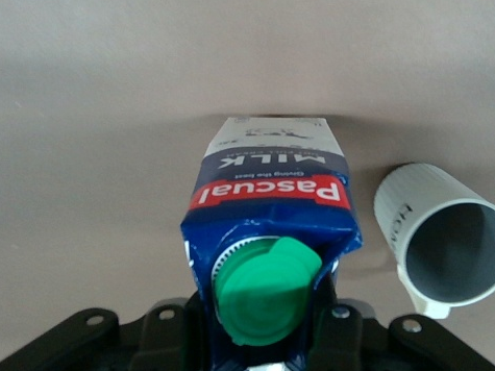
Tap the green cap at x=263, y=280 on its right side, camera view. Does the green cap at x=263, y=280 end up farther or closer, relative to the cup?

Farther

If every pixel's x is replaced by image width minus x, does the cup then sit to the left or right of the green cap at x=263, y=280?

Left

